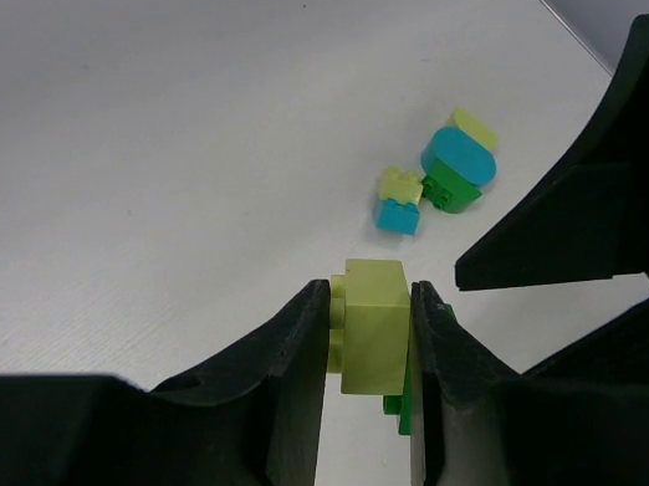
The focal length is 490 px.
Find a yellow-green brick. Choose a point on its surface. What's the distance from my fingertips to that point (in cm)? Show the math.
Where the fingertips would meet: at (364, 293), depth: about 14.9 cm
Yellow-green brick: at (378, 297), depth: about 13.9 cm
Forward = object depth - fingertip depth = 13.9 - 14.9 = -1.0 cm
Right of the fingertips: about 0.4 cm
Down from the fingertips: about 0.0 cm
Distance = sqrt(forward^2 + right^2 + down^2) = sqrt((-1.0)^2 + 0.4^2 + 0.0^2) = 1.1 cm
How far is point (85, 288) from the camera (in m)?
0.336
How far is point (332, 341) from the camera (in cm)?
14.1
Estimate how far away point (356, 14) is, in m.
0.470
